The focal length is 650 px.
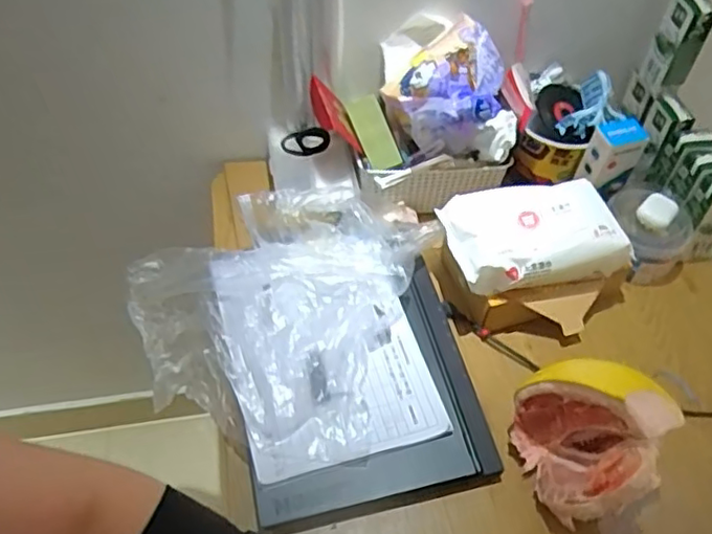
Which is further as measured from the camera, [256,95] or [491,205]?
[256,95]

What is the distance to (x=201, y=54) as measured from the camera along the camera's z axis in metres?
0.833

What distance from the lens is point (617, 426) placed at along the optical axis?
0.603m

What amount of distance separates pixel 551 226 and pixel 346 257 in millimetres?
247

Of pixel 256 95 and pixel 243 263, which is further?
pixel 256 95

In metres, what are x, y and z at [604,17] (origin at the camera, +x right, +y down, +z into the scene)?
(0.358, -0.357, 0.935)

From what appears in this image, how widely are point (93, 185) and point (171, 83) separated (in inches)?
9.26

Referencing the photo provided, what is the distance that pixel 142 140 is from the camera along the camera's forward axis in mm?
927

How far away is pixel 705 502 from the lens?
681 mm

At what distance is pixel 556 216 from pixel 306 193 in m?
0.303

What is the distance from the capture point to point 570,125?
0.881 meters

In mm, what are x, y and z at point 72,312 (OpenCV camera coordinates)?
(-486, 82, 1170)

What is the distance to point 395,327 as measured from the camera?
775 mm

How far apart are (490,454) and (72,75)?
2.168 ft

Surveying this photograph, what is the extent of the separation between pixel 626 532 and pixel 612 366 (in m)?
0.183

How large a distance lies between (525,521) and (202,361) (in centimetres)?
40.0

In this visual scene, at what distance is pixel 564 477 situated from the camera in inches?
25.39

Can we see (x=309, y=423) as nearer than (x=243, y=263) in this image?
Yes

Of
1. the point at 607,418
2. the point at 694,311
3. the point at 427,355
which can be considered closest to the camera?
the point at 607,418

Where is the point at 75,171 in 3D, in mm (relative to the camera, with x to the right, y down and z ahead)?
(-392, -133, 969)

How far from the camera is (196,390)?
2.558ft

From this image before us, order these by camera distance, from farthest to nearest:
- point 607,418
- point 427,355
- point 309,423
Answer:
point 427,355, point 309,423, point 607,418

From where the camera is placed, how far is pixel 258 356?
716mm
